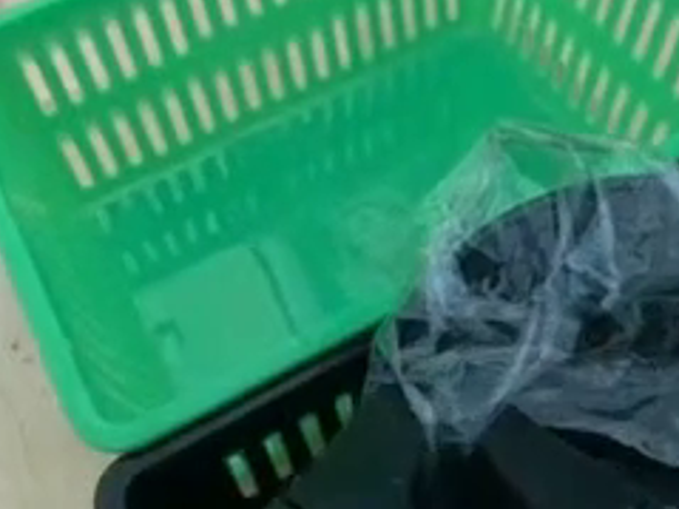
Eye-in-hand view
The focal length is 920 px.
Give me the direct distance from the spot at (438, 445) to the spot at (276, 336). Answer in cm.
It comes to 12.4 cm.

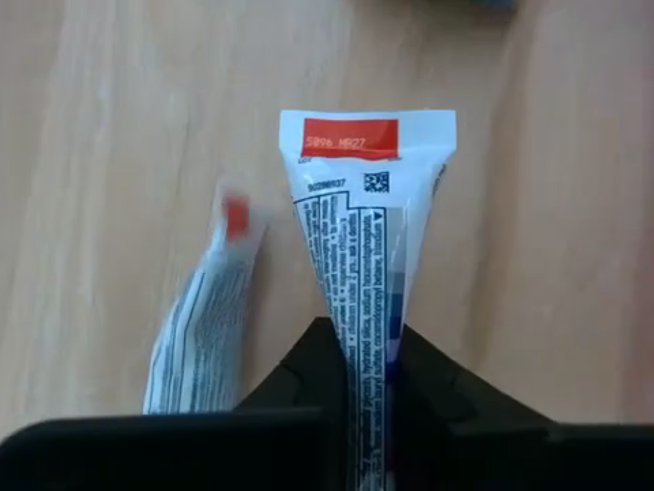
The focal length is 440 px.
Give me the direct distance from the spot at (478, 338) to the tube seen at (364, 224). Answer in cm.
It comes to 7.0 cm.

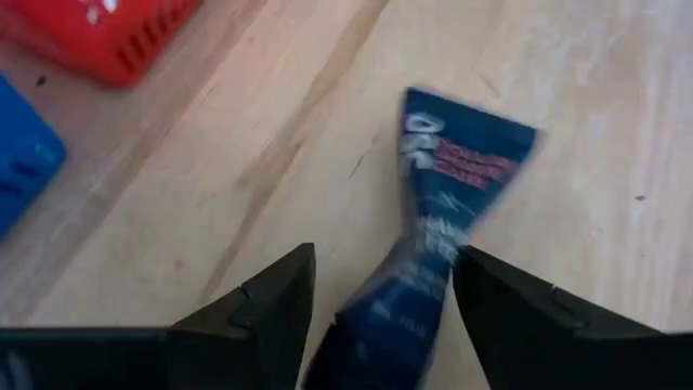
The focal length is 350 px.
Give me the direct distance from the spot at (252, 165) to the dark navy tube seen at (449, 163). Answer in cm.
It comes to 6.6 cm.

